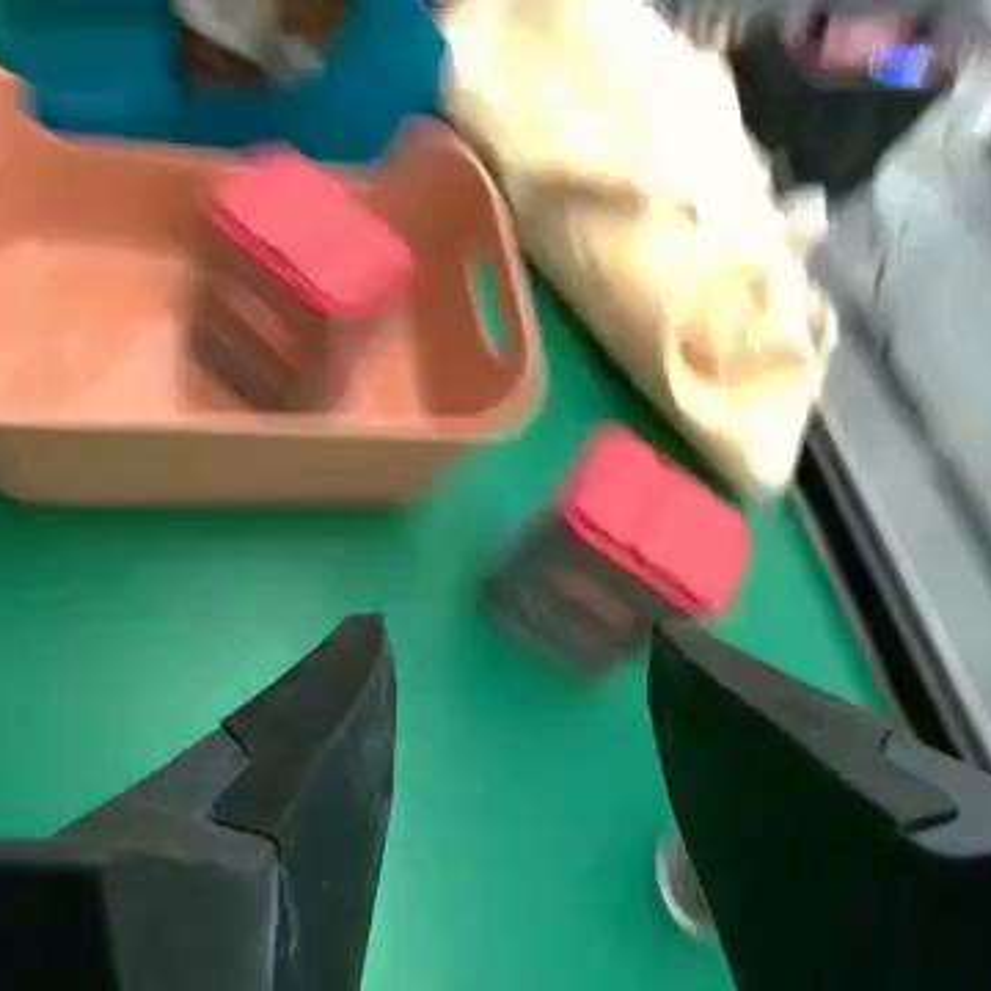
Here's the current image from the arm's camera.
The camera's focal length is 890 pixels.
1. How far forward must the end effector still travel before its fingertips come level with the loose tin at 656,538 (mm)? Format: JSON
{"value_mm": 176}
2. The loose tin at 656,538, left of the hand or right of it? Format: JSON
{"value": "right"}
